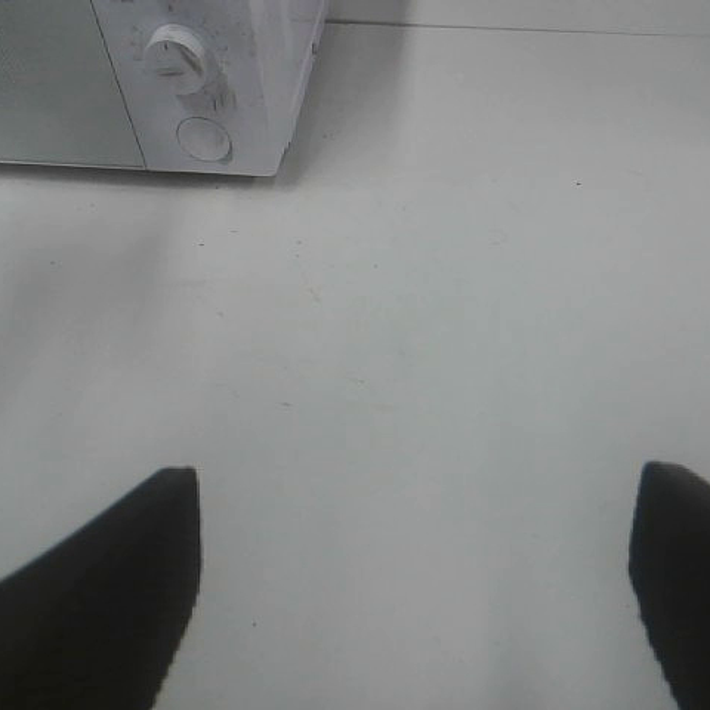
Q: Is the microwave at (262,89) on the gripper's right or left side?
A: Left
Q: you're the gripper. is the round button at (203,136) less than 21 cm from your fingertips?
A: No
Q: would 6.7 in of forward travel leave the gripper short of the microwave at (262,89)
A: Yes
